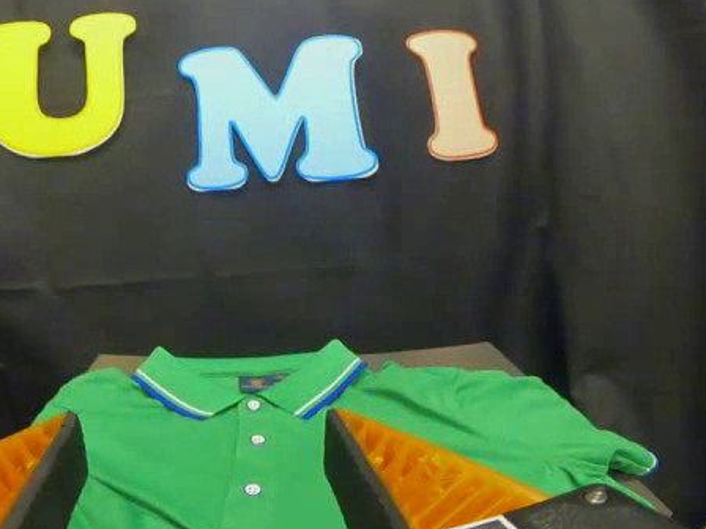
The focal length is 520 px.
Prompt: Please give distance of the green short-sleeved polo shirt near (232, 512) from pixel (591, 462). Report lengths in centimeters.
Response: roughly 20.5 cm

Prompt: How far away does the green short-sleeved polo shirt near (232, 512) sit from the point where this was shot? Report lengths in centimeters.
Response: roughly 23.4 cm

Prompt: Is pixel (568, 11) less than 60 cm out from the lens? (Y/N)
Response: N

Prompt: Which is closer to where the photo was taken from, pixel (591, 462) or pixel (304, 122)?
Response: pixel (591, 462)

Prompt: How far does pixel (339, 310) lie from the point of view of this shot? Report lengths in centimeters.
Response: roughly 97.1 cm

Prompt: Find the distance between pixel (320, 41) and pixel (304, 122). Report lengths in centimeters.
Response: roughly 18.2 cm

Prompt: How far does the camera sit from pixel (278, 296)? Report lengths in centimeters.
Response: roughly 94.5 cm

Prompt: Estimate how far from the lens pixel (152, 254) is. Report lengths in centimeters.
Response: roughly 87.9 cm

